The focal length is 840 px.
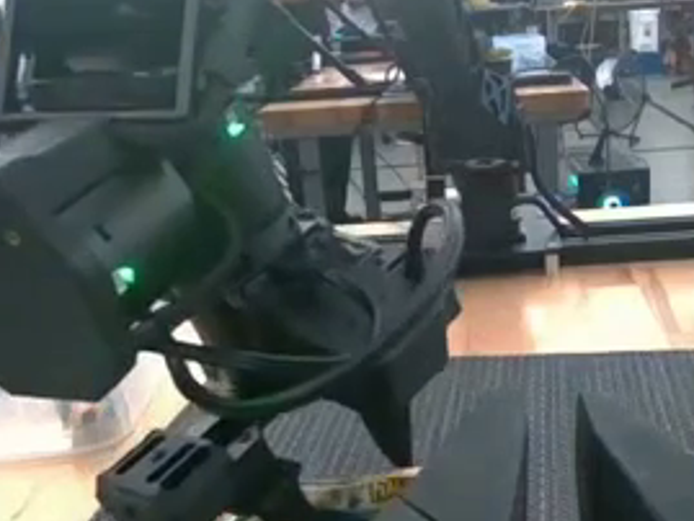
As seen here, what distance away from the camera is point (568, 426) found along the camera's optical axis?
0.473 meters

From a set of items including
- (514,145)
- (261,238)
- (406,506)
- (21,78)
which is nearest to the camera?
(406,506)

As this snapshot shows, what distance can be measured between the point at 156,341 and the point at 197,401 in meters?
0.053

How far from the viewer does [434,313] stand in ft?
1.075

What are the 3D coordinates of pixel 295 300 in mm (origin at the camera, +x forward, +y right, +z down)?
(329, -18, 16)

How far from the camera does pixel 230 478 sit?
324 mm

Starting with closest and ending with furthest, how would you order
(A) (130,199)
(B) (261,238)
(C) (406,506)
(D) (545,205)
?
(C) (406,506)
(A) (130,199)
(B) (261,238)
(D) (545,205)

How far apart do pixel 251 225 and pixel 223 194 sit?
1.8 cm

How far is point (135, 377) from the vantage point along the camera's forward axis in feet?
1.858

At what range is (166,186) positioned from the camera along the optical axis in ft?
0.939

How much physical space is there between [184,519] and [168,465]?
0.022 metres

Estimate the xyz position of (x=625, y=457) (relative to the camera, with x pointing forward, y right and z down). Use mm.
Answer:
(82, 29, 20)

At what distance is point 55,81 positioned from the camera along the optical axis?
29.7cm

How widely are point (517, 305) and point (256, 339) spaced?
14.85 inches

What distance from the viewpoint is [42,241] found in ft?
0.811

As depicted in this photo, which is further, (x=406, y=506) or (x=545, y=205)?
(x=545, y=205)

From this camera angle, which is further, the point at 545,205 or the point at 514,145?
the point at 545,205

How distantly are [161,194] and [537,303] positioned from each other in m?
0.439

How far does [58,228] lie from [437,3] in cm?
38.1

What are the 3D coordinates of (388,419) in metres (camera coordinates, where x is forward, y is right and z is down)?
(0.338, 0.018, 0.064)

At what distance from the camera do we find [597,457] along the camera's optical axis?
88 mm

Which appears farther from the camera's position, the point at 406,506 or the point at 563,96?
the point at 563,96

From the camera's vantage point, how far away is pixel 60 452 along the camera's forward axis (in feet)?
1.725
